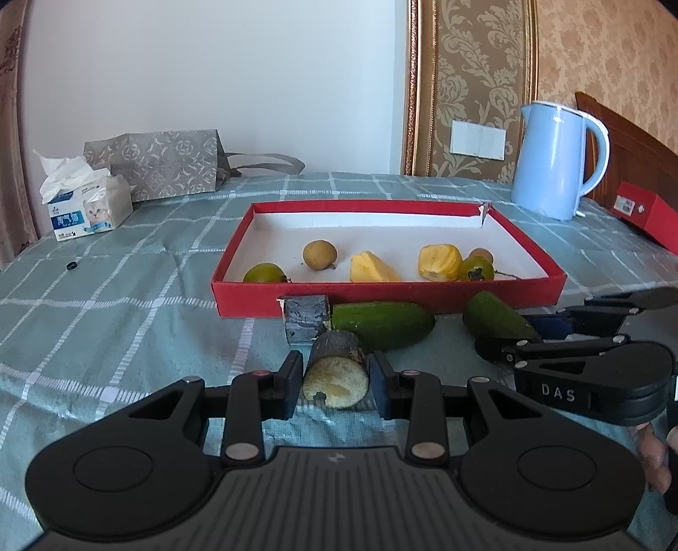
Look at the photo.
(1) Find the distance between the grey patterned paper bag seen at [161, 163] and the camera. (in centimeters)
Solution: Approx. 48.8 cm
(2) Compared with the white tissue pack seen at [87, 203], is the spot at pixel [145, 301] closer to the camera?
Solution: Yes
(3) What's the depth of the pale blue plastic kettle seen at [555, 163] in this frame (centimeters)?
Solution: Approx. 47.5 cm
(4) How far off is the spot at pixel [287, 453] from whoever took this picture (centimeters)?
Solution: Approx. 6.0 cm
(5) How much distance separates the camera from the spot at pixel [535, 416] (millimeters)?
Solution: Approx. 68 mm
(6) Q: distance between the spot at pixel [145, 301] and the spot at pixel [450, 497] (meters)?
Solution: Approx. 0.286 m
